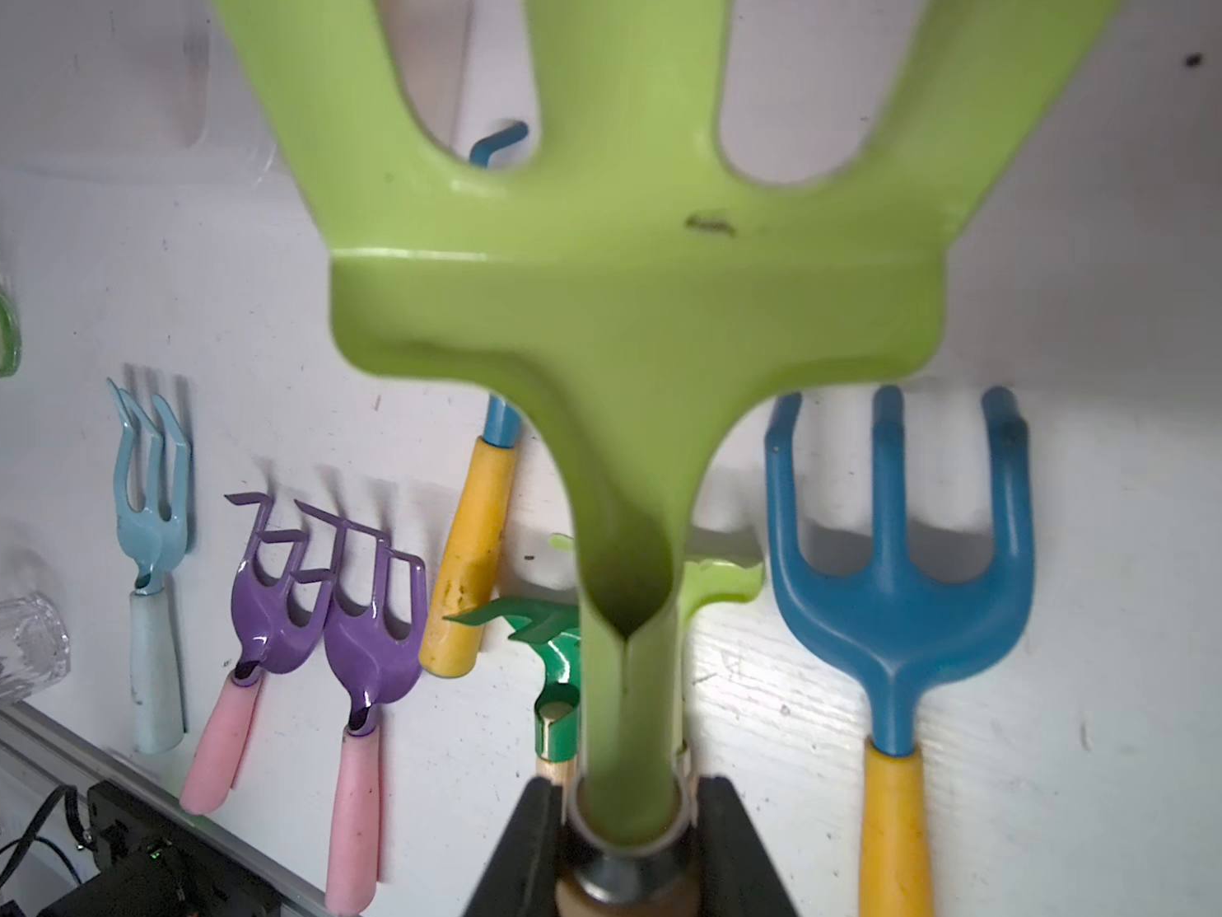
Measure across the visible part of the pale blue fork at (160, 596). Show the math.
Real span ~ 19.9 cm
Opposite edges: (148, 417), (171, 748)
Span in pixels = sqrt((171 - 148)**2 + (748 - 417)**2) = 332 px
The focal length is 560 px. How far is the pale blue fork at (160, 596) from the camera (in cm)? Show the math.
Distance from the camera = focal length * real span / span in pixels = 560 * 19.9 / 332 = 33.6 cm
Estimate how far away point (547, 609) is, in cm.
23.8
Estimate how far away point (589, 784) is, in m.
0.072
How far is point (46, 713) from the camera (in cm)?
45.0
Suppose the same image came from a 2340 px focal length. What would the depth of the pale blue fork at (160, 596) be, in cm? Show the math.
Distance from the camera = focal length * real span / span in pixels = 2340 * 19.9 / 332 = 140.3 cm
